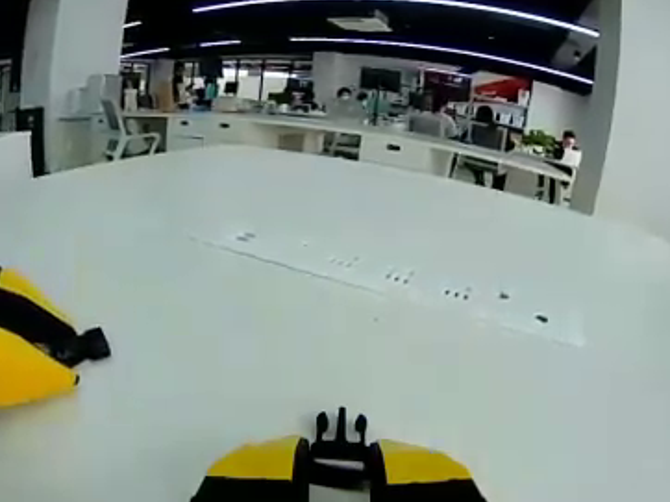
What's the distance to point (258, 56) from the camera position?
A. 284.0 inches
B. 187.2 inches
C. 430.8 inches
B.

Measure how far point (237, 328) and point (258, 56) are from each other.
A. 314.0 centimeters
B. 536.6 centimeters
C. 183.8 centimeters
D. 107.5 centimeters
B.

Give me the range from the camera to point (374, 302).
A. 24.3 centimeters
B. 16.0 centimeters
A.

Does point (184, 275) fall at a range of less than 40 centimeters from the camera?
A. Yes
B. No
A.

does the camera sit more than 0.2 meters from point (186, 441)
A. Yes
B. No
B.

